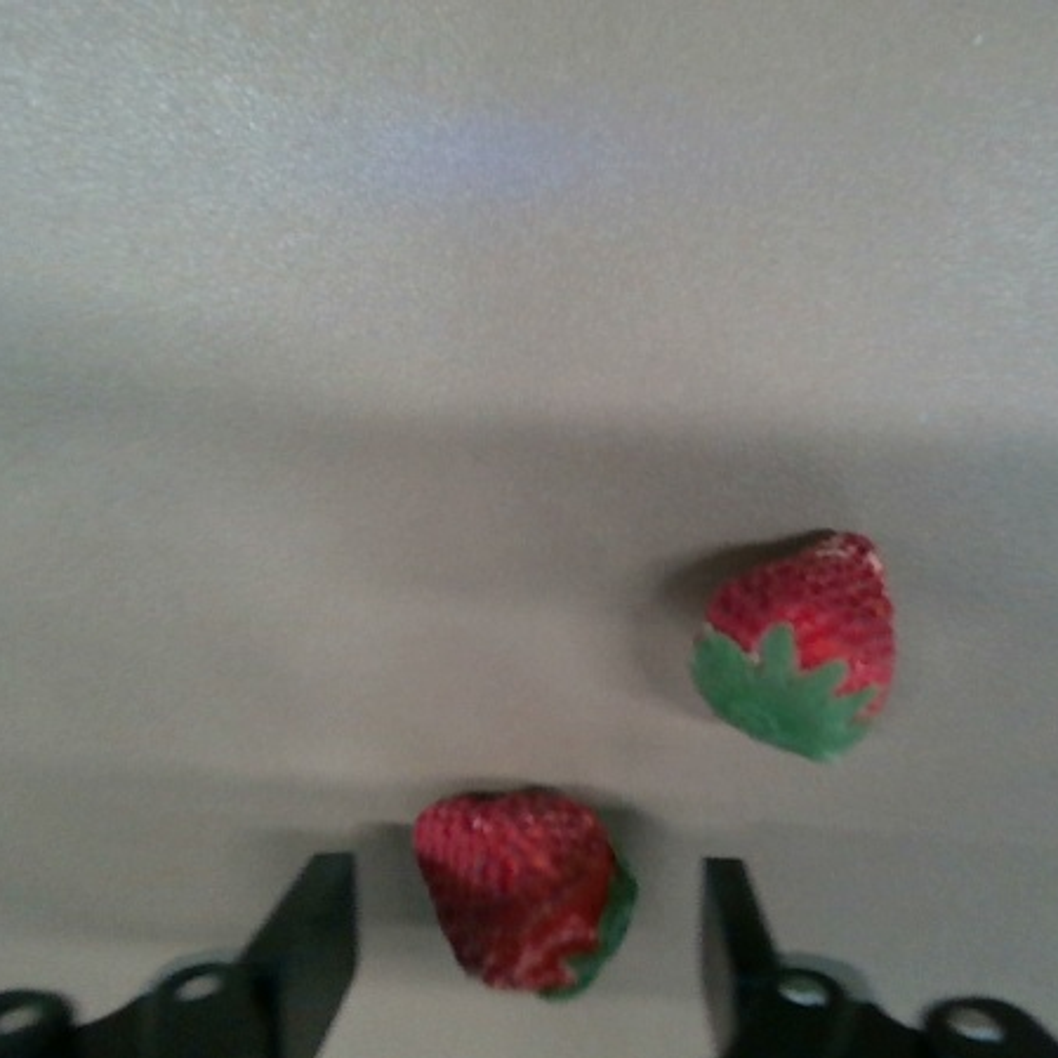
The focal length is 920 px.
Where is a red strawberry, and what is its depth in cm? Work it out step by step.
Position in the image: (533, 896)
Opposite edges: (499, 794), (569, 994)
Size in the image = sqrt((569 - 499)^2 + (994 - 794)^2) = 212 px
Physical size: about 3.5 cm
Distance from the camera = focal length * physical size / size in the image = 920 * 3.5 / 212 = 15.2 cm
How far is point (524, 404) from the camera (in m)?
0.15
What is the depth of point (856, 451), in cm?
15.3
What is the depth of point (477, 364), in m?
0.15
